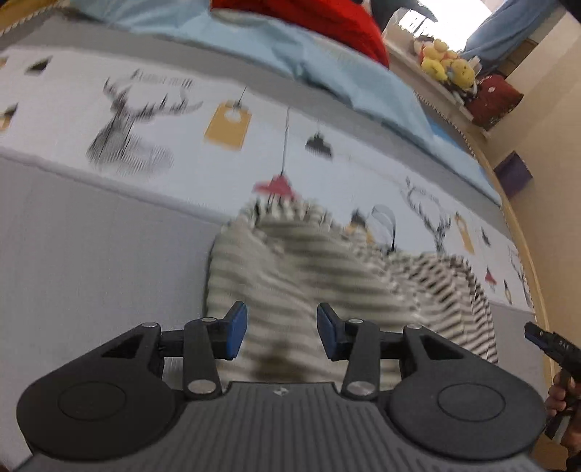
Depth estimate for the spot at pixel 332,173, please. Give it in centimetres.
45.3
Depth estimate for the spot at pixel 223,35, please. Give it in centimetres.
52.9
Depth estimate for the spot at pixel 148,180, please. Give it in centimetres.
29.0
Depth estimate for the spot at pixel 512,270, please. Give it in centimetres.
67.7
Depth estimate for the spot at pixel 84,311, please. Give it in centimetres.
19.6
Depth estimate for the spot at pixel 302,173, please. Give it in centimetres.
41.5
